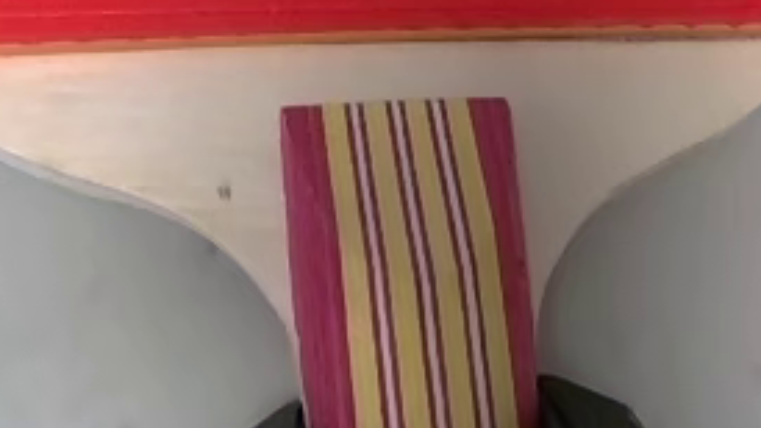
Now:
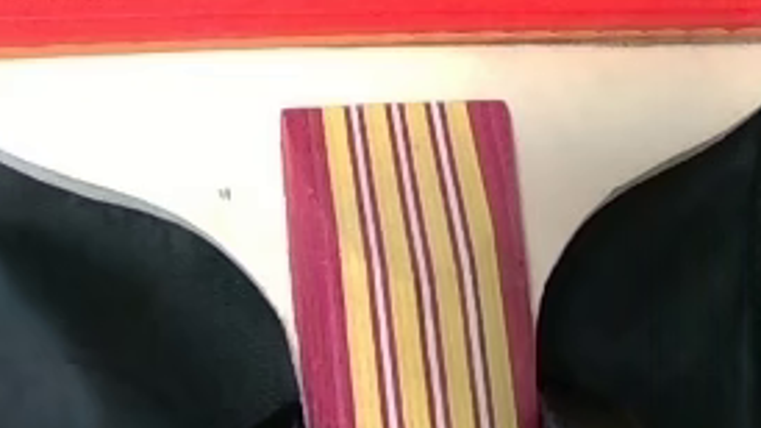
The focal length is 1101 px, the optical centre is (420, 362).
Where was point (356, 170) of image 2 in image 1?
moved
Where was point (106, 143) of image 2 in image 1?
moved
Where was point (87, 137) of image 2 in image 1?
moved
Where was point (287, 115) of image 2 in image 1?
moved
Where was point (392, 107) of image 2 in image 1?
moved
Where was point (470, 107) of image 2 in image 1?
moved
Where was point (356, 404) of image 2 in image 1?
moved
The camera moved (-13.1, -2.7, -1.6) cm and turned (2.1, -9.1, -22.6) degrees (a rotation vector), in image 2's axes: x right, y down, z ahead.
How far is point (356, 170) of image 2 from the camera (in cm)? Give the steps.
Match in image 1: it moved, so can't triangulate
Depth by eye ≈ 11.8 cm
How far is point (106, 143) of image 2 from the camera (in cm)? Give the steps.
Match in image 1: it moved, so can't triangulate
Depth by eye ≈ 11.9 cm
